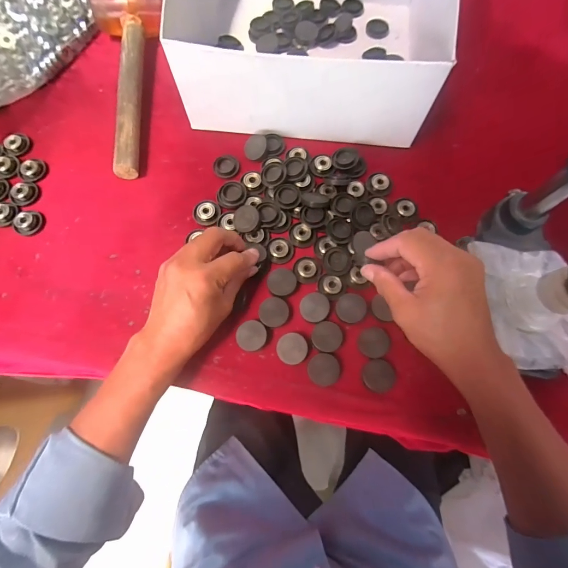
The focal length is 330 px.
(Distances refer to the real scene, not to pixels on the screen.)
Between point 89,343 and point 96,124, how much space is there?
0.969 ft

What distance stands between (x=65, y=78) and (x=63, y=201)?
7.67 inches

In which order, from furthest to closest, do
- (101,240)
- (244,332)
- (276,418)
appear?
(276,418) > (101,240) > (244,332)

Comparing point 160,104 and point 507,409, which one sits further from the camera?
point 160,104

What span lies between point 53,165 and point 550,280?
57.2 cm

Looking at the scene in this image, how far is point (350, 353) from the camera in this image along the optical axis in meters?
0.36

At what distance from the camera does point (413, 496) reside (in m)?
0.44

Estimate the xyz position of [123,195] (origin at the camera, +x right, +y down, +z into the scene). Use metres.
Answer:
(-0.207, -0.114, 0.418)

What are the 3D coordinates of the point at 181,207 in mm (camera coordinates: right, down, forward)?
(-130, -96, 410)

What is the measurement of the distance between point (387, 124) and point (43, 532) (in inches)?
20.32

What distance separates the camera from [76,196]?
417 millimetres

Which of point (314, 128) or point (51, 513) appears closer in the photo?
point (51, 513)

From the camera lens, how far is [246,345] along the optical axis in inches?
13.64

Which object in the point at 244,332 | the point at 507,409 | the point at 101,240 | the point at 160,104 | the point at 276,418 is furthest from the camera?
the point at 276,418

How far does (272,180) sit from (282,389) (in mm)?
247

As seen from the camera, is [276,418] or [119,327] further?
[276,418]

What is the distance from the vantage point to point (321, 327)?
344 mm

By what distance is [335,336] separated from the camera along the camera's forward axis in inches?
13.50

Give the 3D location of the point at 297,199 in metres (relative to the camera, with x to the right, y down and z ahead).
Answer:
(0.017, -0.103, 0.394)

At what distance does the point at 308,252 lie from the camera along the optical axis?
15.32 inches

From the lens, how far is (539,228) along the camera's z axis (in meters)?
0.36

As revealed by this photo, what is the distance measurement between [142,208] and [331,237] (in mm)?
240

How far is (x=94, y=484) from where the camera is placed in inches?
10.75
